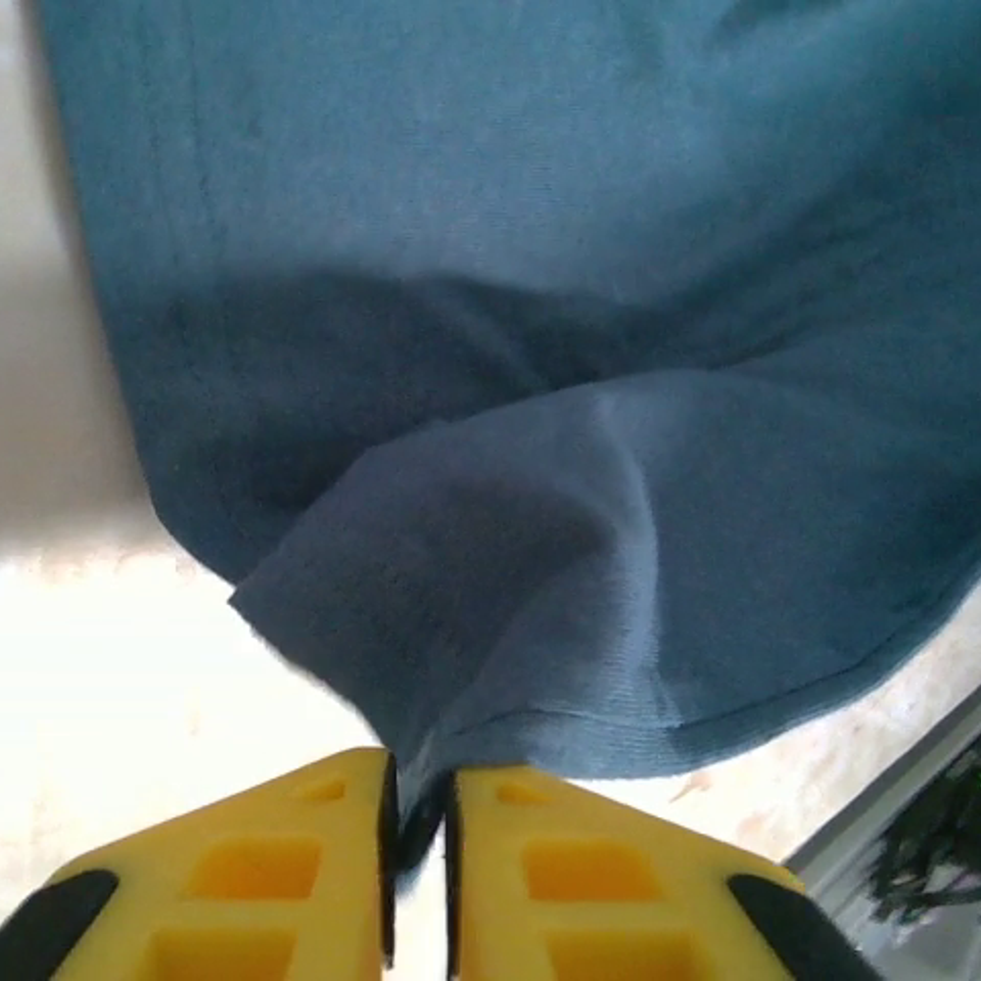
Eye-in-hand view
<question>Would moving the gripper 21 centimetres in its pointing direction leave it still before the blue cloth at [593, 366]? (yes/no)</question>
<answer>No.</answer>
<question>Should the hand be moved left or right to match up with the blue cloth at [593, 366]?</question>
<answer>right</answer>
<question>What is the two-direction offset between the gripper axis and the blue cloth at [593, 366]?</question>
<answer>3.4 centimetres right, 2.4 centimetres up.</answer>
